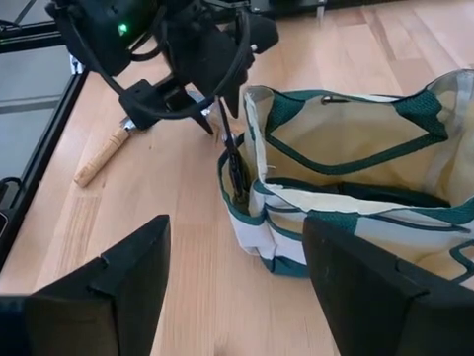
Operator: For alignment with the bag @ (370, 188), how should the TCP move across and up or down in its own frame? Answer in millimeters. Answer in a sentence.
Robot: Shift 141 millimetres to the right and 62 millimetres down.
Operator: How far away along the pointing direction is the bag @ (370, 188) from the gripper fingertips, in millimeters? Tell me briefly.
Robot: Close to 185 millimetres.
